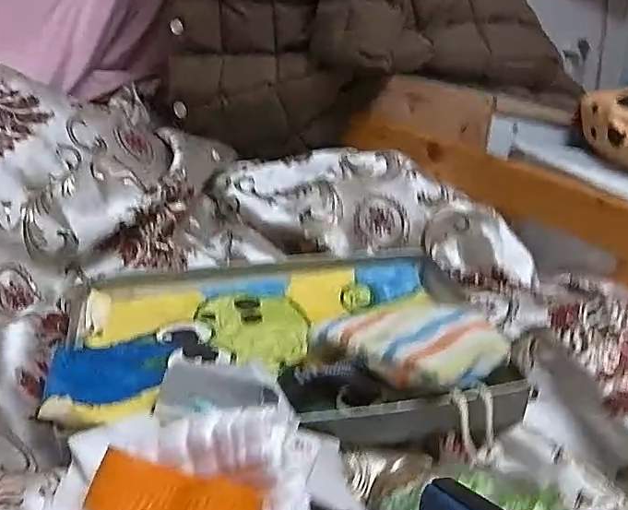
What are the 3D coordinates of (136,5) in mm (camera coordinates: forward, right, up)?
(1207, -315, 475)

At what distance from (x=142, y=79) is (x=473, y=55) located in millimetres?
604

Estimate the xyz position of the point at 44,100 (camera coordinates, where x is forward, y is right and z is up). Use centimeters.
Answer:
(82.6, -33.9, 20.6)

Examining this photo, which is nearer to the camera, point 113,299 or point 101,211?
point 113,299

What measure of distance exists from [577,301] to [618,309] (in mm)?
41

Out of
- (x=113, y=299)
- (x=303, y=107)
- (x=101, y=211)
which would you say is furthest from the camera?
(x=303, y=107)

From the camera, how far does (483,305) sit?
63.3 cm

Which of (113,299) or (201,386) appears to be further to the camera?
(113,299)

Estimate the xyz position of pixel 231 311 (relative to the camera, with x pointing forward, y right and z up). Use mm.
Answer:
(654, -78, -53)

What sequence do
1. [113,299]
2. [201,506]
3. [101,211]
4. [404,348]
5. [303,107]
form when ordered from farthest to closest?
[303,107] > [101,211] > [113,299] > [404,348] > [201,506]

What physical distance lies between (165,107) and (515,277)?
664mm

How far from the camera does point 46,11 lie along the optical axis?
1.105m

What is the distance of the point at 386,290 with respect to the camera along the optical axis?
688 mm

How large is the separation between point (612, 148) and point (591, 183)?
0.546ft

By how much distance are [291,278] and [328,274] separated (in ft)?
0.126

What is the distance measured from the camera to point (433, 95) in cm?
91.5

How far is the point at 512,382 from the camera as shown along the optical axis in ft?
1.652

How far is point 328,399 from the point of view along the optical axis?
0.502 meters

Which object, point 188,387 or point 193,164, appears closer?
point 188,387

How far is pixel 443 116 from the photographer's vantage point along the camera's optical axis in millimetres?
897

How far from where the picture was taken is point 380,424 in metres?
0.476

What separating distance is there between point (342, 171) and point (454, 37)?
1.016 ft

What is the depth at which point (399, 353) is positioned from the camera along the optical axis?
0.488 m
